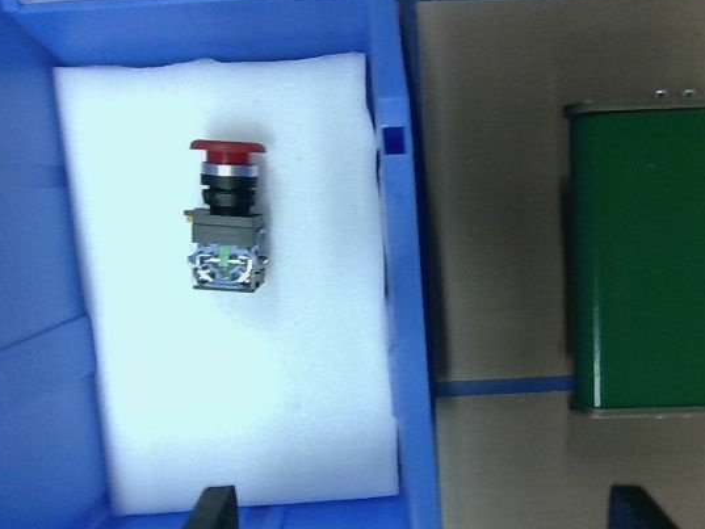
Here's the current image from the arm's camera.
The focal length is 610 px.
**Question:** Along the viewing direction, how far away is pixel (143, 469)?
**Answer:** 0.361 m

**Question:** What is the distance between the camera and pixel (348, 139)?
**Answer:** 0.335 m

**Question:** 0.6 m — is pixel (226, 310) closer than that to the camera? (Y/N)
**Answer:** Y

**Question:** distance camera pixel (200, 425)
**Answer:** 0.356 m

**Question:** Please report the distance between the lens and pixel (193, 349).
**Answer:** 0.352 m

